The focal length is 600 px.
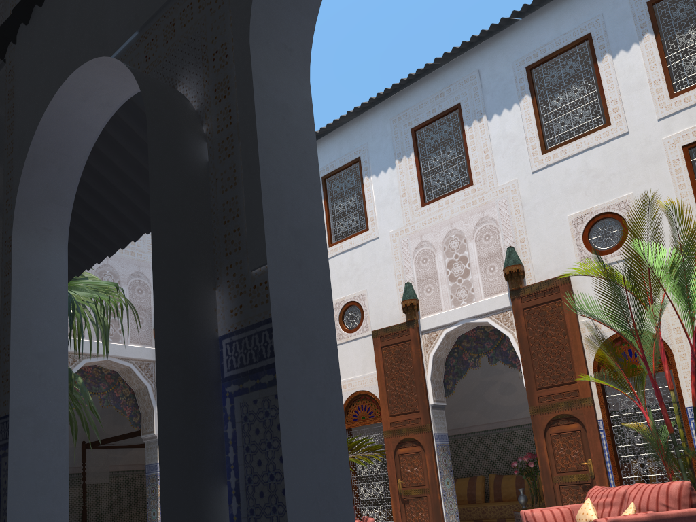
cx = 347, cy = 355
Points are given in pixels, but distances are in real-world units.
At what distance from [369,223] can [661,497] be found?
4.56 meters

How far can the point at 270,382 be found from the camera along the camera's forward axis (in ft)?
3.63

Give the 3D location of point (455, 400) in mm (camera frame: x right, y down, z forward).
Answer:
(1570, 665, 8678)

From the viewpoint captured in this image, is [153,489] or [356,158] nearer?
[153,489]

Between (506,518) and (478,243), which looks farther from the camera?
(506,518)

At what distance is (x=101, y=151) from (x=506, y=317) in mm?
4221

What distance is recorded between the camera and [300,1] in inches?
42.7

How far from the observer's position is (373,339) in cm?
669

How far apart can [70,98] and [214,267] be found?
70 centimetres

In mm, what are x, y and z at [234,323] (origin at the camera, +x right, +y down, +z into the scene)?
(-226, -62, 1190)

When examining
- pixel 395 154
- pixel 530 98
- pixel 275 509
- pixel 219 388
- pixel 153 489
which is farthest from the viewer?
pixel 395 154

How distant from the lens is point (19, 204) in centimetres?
161

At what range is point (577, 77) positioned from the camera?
23.1ft

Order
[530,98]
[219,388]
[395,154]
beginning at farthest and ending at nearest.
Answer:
[395,154]
[530,98]
[219,388]

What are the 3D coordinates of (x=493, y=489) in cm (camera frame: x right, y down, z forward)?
(193, 179, 791)

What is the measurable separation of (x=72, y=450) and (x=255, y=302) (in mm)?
8202

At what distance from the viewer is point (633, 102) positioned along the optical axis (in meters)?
5.24

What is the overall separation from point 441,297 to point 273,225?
548cm

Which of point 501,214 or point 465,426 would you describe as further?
point 465,426

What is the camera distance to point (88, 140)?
164 centimetres

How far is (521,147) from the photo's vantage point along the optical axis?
5886 mm

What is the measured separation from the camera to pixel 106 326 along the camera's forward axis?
4.45 metres

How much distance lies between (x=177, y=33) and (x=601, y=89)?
5.11m
